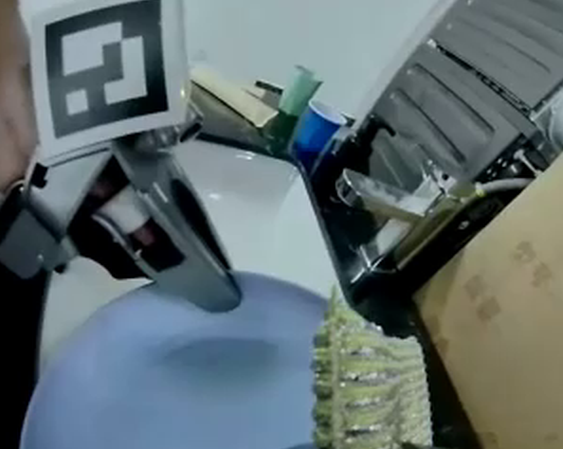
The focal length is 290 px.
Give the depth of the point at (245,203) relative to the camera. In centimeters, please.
About 53.4 cm.
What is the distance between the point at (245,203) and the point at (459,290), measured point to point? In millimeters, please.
The distance is about 382 mm.
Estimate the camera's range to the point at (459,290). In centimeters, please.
Roughly 30.0 cm.
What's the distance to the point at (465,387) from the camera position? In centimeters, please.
The point at (465,387) sits about 26.1 cm away.
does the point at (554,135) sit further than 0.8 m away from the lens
nope
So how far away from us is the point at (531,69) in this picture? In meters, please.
Its depth is about 0.455 m.
